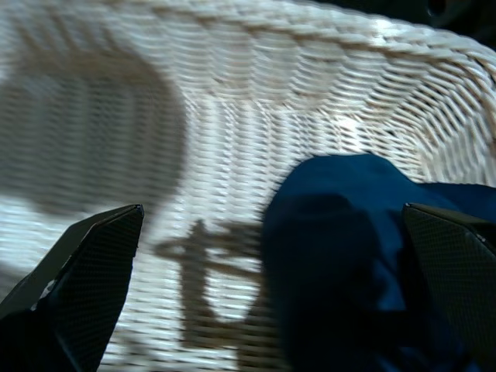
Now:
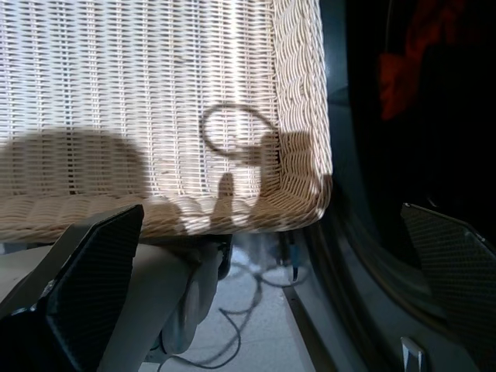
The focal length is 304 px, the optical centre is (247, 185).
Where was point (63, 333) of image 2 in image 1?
on the gripper
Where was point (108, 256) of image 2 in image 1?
on the gripper
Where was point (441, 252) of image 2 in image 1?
on the gripper
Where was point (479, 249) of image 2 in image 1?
on the gripper
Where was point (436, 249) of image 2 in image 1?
on the gripper
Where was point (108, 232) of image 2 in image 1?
on the gripper
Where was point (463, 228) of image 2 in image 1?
on the gripper
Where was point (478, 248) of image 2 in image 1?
on the gripper
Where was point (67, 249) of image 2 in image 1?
on the gripper
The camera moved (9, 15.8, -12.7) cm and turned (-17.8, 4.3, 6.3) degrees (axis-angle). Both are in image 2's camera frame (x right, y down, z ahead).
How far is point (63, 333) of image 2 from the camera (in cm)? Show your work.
In image 1: it moves with the camera, so can't triangulate
Depth: about 6.0 cm
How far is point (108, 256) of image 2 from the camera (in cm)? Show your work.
In image 1: it moves with the camera, so can't triangulate
Depth: about 8.0 cm
